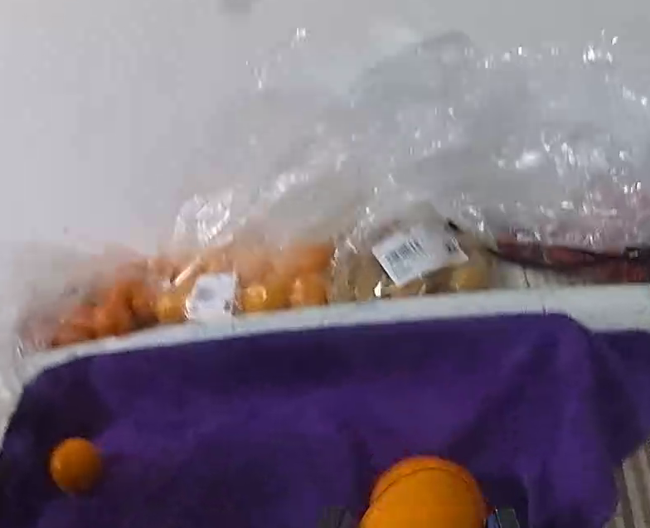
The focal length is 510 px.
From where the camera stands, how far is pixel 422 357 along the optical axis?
9.77 inches

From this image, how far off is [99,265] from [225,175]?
14.4 cm

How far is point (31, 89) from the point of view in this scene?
46.0cm

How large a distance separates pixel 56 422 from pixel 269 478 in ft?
0.56

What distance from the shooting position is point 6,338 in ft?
1.19

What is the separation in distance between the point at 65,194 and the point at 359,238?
0.35 meters

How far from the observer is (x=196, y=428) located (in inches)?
11.10

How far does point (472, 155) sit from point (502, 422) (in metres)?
0.20

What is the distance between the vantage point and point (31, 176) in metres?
0.51

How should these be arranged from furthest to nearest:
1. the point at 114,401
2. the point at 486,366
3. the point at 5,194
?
the point at 5,194 → the point at 114,401 → the point at 486,366

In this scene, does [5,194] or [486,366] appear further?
[5,194]

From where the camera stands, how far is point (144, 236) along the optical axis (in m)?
0.50

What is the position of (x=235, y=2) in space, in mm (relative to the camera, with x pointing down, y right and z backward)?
(-226, -83, -391)

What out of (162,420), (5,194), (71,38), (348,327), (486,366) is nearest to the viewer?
(486,366)

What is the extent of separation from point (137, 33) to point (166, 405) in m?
0.33

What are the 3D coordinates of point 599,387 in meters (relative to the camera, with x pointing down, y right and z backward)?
(0.047, 0.110, -0.181)

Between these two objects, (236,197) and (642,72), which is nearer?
(642,72)

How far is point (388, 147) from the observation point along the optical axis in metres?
0.38

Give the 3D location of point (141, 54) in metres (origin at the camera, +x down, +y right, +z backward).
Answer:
(-0.200, -0.173, -0.426)

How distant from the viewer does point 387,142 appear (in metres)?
0.38

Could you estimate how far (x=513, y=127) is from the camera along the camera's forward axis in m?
0.33

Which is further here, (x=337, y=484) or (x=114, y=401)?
(x=114, y=401)

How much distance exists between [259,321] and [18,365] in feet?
0.72
